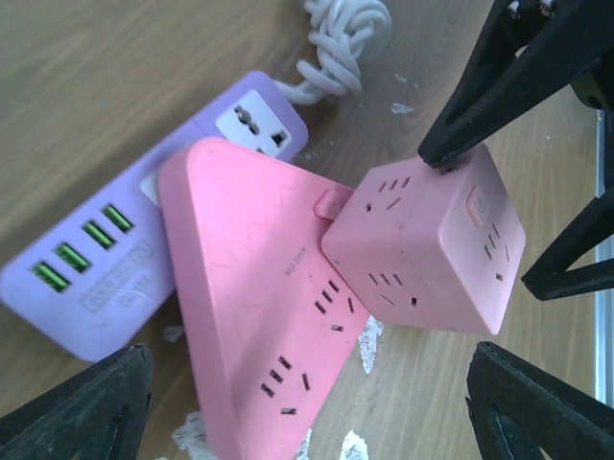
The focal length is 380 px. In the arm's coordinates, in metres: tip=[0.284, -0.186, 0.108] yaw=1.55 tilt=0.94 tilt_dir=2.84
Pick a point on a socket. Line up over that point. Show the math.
Socket: pixel (273, 320)
Going straight down, the gripper lands at: (258, 383)
Error right in the image ≈ 0.004 m
Error up in the image ≈ 0.024 m
Image right, in the arm's axes = (cos(yaw), sin(yaw)) = (cos(1.55), sin(1.55)) = (0.021, 1.000)
Image up, in the arm's axes = (-sin(yaw), cos(yaw)) = (-1.000, 0.021)
Move = error right × image right + error up × image up = 0.004 × (0.021, 1.000) + 0.024 × (-1.000, 0.021) = (-0.024, 0.005) m
Goal = tip + move = (0.284, -0.186) + (-0.024, 0.005) = (0.260, -0.181) m
Distance to move = √((-0.024)² + 0.005²) = 0.025 m
Lined up before the move (within 0.02 m)? 0.025 ≥ 0.02, so no
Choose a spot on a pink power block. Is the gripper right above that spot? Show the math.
Pink power block: pixel (425, 241)
Going straight down, the gripper lands at: (258, 383)
Error right in the image ≈ 0.045 m
Error up in the image ≈ 0.043 m
Image right, in the arm's axes = (cos(yaw), sin(yaw)) = (cos(1.55), sin(1.55)) = (0.021, 1.000)
Image up, in the arm's axes = (-sin(yaw), cos(yaw)) = (-1.000, 0.021)
Move = error right × image right + error up × image up = 0.045 × (0.021, 1.000) + 0.043 × (-1.000, 0.021) = (-0.042, 0.046) m
Goal = tip + move = (0.284, -0.186) + (-0.042, 0.046) = (0.242, -0.140) m
Distance to move = √((-0.042)² + 0.046²) = 0.062 m
Lined up (within 0.02 m)? 0.062 ≥ 0.02, so no
